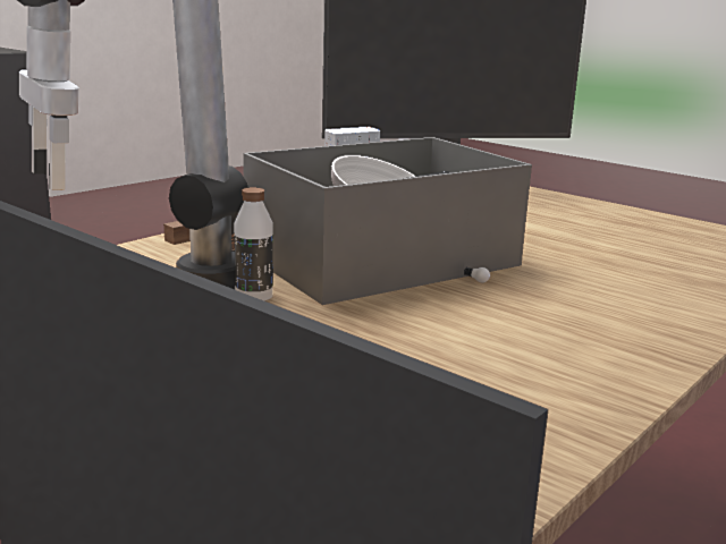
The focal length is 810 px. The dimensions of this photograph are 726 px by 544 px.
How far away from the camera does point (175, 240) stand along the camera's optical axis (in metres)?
1.389

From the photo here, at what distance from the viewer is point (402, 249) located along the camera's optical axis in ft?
3.940

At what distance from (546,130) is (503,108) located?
119 mm

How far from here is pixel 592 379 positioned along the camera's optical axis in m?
0.961

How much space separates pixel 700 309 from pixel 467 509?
678 millimetres

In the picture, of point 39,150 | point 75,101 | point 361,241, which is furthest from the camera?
point 39,150

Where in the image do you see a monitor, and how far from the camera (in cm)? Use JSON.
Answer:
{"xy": [452, 67], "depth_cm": 174.6}

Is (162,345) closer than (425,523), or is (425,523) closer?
(425,523)

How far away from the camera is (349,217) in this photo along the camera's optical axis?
113.3 cm

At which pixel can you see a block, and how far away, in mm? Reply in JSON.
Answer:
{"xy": [176, 232], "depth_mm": 1387}

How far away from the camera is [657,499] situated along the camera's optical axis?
6.400 ft

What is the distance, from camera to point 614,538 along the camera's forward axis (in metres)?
1.803

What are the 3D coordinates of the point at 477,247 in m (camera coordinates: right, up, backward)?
(0.179, 0.038, -1.282)

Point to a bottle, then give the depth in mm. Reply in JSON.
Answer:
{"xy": [254, 246], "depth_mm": 1129}

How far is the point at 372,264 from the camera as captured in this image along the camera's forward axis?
3.870 feet

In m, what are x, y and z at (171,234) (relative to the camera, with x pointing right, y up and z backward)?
(-0.326, 0.065, -1.387)

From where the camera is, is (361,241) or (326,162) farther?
(326,162)

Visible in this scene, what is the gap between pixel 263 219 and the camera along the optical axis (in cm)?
112.8

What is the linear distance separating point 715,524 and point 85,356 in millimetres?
1508

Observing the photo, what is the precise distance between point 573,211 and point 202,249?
0.850 meters
